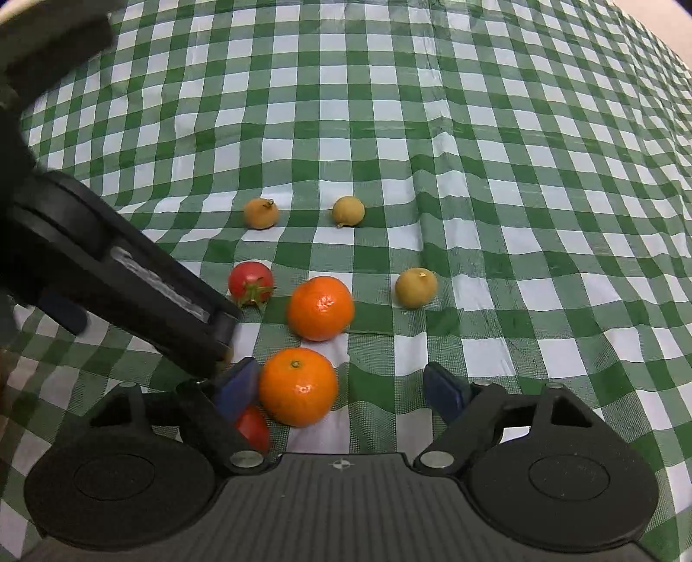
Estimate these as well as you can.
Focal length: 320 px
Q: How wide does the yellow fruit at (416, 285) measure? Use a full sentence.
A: To grasp the yellow fruit at (416, 285), the gripper must open about 2.8 cm.
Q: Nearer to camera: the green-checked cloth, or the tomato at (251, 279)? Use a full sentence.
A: Of the green-checked cloth and the tomato at (251, 279), the one in front from the camera's view is the tomato.
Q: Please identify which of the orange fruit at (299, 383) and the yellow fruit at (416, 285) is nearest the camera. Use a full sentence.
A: Between the orange fruit at (299, 383) and the yellow fruit at (416, 285), the one more in the foreground is the orange fruit.
